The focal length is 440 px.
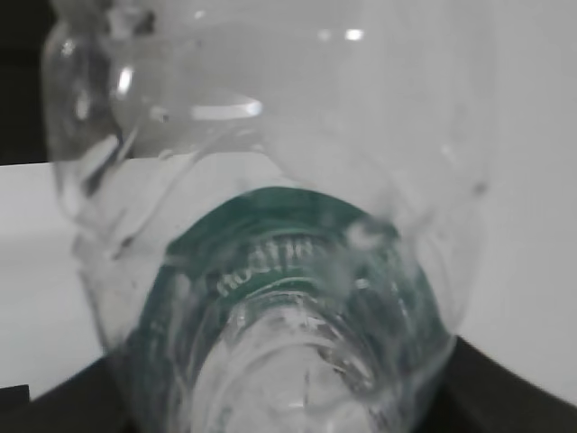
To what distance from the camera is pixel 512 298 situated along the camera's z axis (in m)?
0.387

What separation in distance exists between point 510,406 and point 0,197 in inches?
13.84

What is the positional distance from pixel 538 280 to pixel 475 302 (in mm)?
55

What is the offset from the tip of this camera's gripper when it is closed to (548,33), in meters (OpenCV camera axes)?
(0.213, -0.162, 0.245)

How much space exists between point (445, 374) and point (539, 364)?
0.386 metres

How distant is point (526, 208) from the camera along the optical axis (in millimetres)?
379

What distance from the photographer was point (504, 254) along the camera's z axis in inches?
15.15

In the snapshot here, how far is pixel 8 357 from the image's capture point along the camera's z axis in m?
0.328

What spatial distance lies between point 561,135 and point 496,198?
0.071m

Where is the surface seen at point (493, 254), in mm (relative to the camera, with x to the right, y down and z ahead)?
(176, 47, 386)

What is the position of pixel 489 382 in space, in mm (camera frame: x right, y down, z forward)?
(32, 29, 72)

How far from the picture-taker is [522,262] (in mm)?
383

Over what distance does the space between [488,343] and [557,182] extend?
0.494 ft

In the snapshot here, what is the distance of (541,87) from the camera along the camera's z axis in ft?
1.215

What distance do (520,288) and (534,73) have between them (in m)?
0.182

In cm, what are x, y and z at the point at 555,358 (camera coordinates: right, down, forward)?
(23.1, 13.8, 38.8)

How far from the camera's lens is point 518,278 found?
1.262ft

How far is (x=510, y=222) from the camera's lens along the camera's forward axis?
0.382 m

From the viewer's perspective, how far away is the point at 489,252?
386 millimetres
